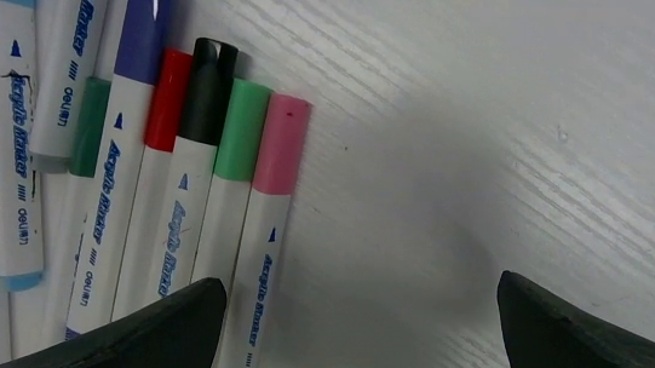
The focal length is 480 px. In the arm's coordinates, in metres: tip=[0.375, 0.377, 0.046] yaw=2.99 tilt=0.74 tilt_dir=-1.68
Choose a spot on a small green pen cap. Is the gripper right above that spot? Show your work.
Small green pen cap: at (237, 150)
Going straight down, the gripper lands at: (361, 278)
Offset right in the picture ≈ -0.036 m
Offset up in the picture ≈ 0.042 m
Picture right, in the arm's axes = (cos(yaw), sin(yaw)) = (cos(2.99), sin(2.99)) = (-0.989, 0.151)
Picture up, in the arm's axes = (-sin(yaw), cos(yaw)) = (-0.151, -0.989)
Move = offset right * picture right + offset up * picture up = -0.036 * (-0.989, 0.151) + 0.042 * (-0.151, -0.989) = (0.029, -0.047) m
Target = tip + move = (0.375, 0.377) + (0.029, -0.047) = (0.404, 0.330) m
Distance to move = sqrt(0.029^2 + (-0.047)^2) = 0.055 m
Lined up (within 0.02 m)? 0.055 >= 0.02, so no
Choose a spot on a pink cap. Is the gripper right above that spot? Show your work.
Pink cap: at (281, 148)
Going straight down, the gripper lands at: (361, 278)
Offset right in the picture ≈ -0.023 m
Offset up in the picture ≈ 0.043 m
Picture right, in the arm's axes = (cos(yaw), sin(yaw)) = (cos(2.99), sin(2.99)) = (-0.989, 0.151)
Picture up, in the arm's axes = (-sin(yaw), cos(yaw)) = (-0.151, -0.989)
Move = offset right * picture right + offset up * picture up = -0.023 * (-0.989, 0.151) + 0.043 * (-0.151, -0.989) = (0.016, -0.046) m
Target = tip + move = (0.375, 0.377) + (0.016, -0.046) = (0.391, 0.331) m
Distance to move = sqrt(0.016^2 + (-0.046)^2) = 0.049 m
Lined up (within 0.02 m)? 0.049 >= 0.02, so no
